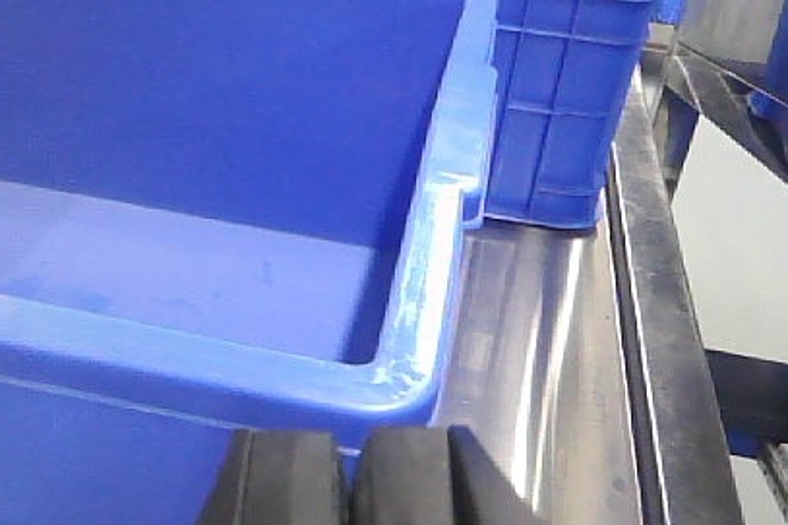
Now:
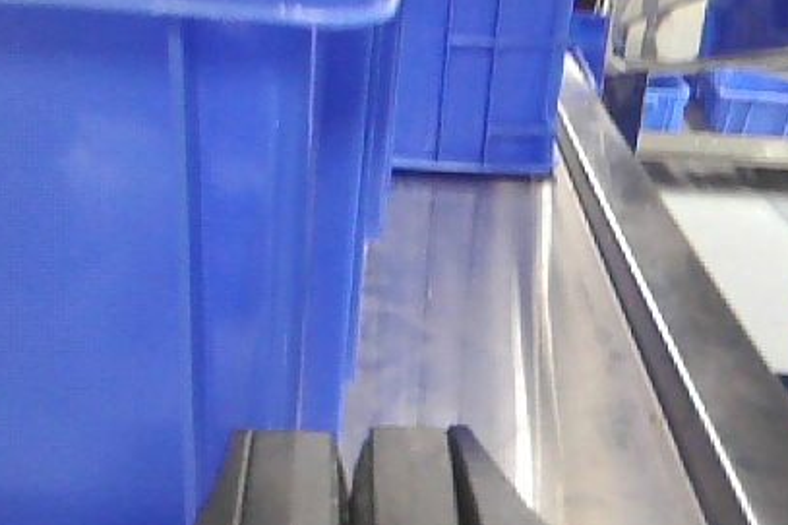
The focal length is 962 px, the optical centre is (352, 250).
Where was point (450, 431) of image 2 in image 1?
on the gripper
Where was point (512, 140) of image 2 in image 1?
[558, 197]
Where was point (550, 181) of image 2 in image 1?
[590, 235]
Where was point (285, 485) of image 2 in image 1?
on the gripper
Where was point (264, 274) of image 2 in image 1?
out of view
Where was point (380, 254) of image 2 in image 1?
hidden
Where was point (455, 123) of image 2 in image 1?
[506, 176]
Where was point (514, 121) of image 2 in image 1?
[561, 181]
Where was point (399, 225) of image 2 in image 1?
hidden
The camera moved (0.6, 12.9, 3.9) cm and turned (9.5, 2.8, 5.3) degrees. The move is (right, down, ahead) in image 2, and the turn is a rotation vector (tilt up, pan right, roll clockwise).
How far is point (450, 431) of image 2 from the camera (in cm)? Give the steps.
In image 1: it moves with the camera, so can't triangulate
Depth ≈ 11.5 cm
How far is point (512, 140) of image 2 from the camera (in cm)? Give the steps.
In image 1: (558, 197)
Lens distortion: small
Corrected for the turn = (558, 197) rotated by (-9.5, -2.8, -5.3) degrees = (511, 340)
Parallax in y = 340 − 140 = 200 px
Pixels from centre = 340 − 250 = 90 px
Depth = (focal length × move down − pixels from centre × move ahead) / parallax = (962 × 12.9 − 90 × 3.9) / 200 = (12409.8 − 351) / 200 = 12058.8 / 200 = 60.3 cm
